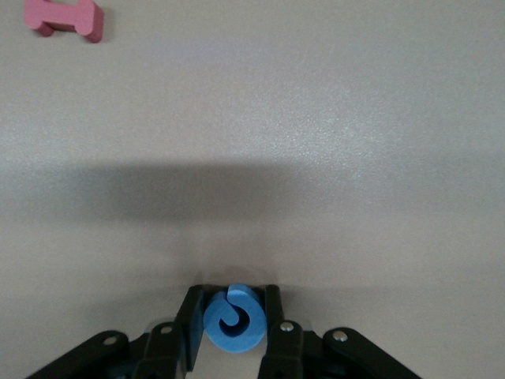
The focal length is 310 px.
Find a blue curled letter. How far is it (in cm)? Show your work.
Location: (233, 317)
Endpoints: (221, 292), (249, 349)
Size in the image = √((249 − 221)² + (349 − 292)²) = 64 px
Physical size ≈ 3.1 cm
Distance = focal length × physical size / size in the image = 310 × 3.1 / 64 = 15.0 cm
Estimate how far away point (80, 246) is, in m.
0.16
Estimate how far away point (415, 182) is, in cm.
15.4
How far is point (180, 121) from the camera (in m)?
0.15
